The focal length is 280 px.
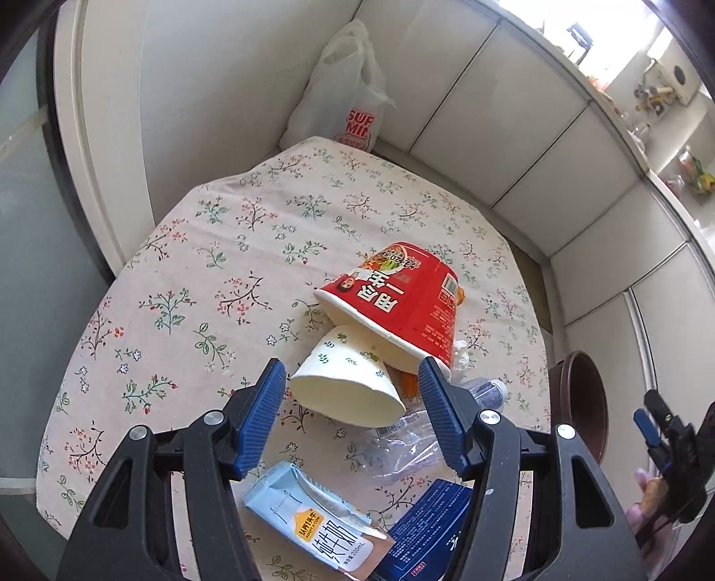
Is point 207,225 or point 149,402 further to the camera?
point 207,225

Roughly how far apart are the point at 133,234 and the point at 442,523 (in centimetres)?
40.3

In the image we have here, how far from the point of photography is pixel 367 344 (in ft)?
0.755

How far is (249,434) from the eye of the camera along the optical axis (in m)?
0.072

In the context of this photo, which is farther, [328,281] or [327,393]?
[328,281]

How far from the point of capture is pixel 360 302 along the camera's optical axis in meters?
0.232

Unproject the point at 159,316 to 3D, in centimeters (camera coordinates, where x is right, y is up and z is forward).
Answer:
(-17.6, -1.9, 20.7)

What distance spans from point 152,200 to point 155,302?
272mm

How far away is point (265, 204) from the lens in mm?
320

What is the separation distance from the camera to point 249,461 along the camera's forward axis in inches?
2.64

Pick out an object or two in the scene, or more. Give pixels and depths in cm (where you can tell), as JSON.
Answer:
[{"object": "counter", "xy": [188, 286], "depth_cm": 23.2}, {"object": "red instant-noodle cup", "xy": [402, 295], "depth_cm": 23.0}, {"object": "crushed clear plastic bottle", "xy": [398, 447]}, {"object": "white paper cup", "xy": [349, 385], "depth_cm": 18.4}, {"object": "pale blue milk carton", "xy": [313, 523], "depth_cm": 15.4}, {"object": "dark blue box", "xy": [425, 532]}]

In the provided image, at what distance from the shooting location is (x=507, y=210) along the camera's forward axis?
96.7cm

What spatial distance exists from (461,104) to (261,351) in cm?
94.3

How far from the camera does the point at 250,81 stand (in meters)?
0.412

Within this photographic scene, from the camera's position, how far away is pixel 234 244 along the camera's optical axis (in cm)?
27.4

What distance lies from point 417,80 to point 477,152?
1.099ft

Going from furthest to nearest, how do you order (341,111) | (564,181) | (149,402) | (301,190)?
(564,181) > (341,111) > (301,190) > (149,402)

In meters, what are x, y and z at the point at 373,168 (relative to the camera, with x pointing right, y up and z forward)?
(0.038, 0.225, 0.449)
